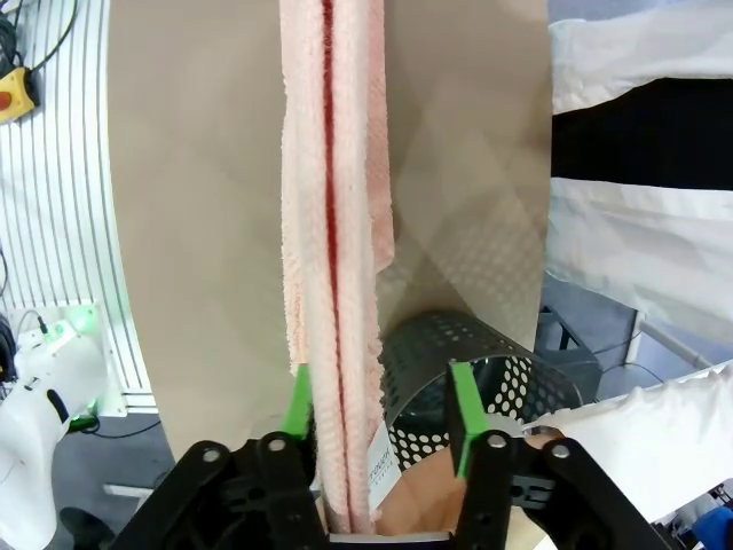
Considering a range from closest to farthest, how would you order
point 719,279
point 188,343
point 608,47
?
1. point 719,279
2. point 608,47
3. point 188,343

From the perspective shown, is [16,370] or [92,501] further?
[92,501]

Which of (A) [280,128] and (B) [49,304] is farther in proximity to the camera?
(B) [49,304]

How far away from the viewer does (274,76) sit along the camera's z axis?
0.449 meters

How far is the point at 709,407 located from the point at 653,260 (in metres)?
0.781

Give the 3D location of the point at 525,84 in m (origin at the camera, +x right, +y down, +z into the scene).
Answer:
(0.211, -0.267, 0.489)

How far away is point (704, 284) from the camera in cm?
32.0

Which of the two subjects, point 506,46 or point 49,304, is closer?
point 506,46

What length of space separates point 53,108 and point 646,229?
2.945 feet

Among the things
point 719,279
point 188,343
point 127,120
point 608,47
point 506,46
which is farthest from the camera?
point 188,343

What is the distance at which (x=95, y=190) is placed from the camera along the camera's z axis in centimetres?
57.7

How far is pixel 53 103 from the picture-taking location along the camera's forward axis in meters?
0.517

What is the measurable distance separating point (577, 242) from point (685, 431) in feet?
2.435

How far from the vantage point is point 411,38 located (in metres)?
0.454

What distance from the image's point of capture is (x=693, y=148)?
29.7 centimetres

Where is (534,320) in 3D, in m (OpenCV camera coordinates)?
(0.254, 0.058, 0.602)

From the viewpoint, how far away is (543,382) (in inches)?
18.91

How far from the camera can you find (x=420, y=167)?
0.509 m

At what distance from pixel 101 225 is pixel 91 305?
0.493 ft

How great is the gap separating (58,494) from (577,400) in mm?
2662

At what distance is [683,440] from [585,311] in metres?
0.959

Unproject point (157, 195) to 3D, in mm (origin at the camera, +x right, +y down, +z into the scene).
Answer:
(-268, -110, 473)

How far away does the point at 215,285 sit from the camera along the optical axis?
0.520 metres
